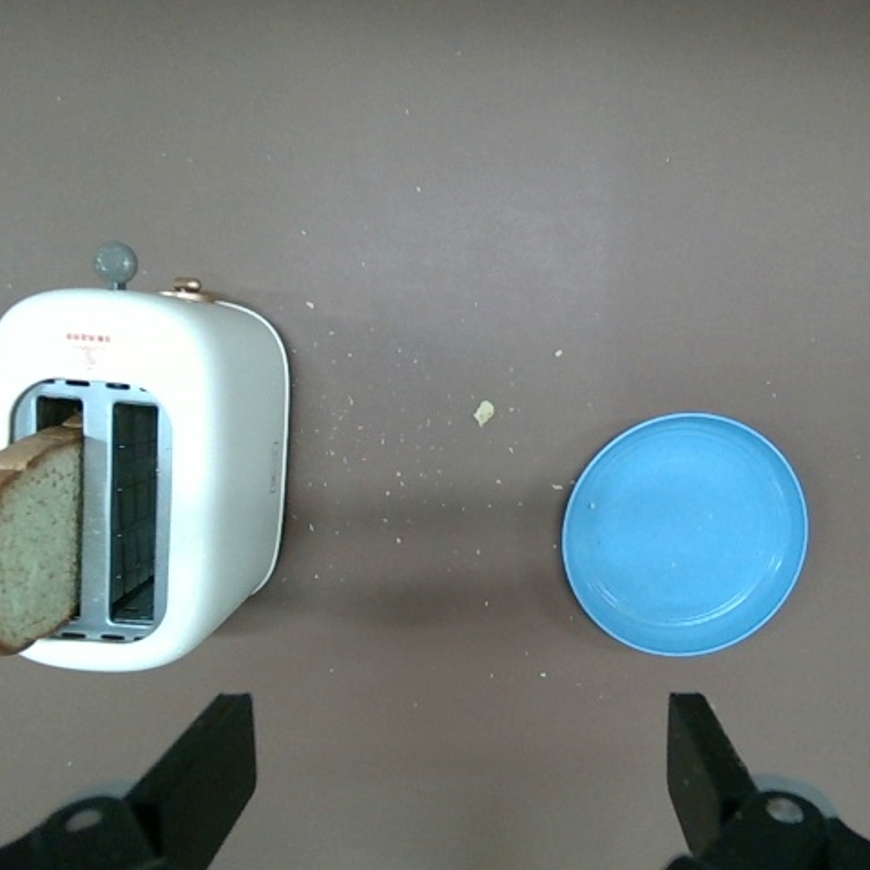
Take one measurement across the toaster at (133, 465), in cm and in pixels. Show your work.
Real size ~ 21.6 cm
Edge pixels: (127, 670), (139, 293)
Apparent size = sqrt((139 - 127)**2 + (670 - 293)**2) = 377 px
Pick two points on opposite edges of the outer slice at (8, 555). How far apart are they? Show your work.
Real size ~ 10.4 cm
Edge pixels: (6, 654), (11, 445)
Apparent size = sqrt((11 - 6)**2 + (654 - 445)**2) = 209 px
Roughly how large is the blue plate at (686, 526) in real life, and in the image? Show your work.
Real size ~ 19.8 cm
Edge pixels: (597, 623), (773, 447)
Apparent size = sqrt((773 - 597)**2 + (623 - 447)**2) = 249 px
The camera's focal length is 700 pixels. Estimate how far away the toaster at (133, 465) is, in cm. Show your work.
Depth = focal length * real size / apparent size = 700 * 21.6 / 377 = 40.1 cm
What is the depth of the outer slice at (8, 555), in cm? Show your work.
Depth = focal length * real size / apparent size = 700 * 10.4 / 209 = 34.8 cm
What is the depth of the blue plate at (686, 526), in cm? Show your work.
Depth = focal length * real size / apparent size = 700 * 19.8 / 249 = 55.7 cm
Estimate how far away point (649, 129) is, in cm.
54.0
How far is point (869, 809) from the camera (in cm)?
62.1
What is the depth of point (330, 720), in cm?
58.6
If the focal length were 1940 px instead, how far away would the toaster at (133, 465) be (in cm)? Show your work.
Depth = focal length * real size / apparent size = 1940 * 21.6 / 377 = 111.2 cm
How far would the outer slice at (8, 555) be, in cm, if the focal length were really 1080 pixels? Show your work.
Depth = focal length * real size / apparent size = 1080 * 10.4 / 209 = 53.7 cm
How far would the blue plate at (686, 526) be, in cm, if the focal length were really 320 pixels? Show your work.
Depth = focal length * real size / apparent size = 320 * 19.8 / 249 = 25.4 cm
